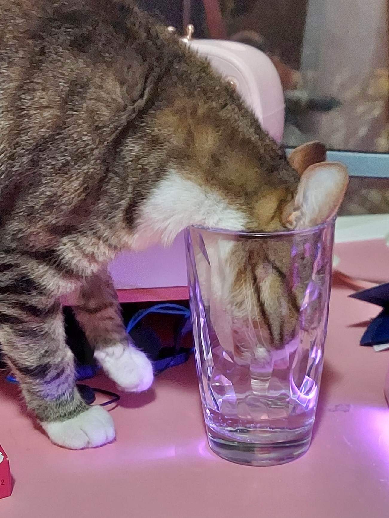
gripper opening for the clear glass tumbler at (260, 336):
7.7 cm
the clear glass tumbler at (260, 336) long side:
13.6 cm
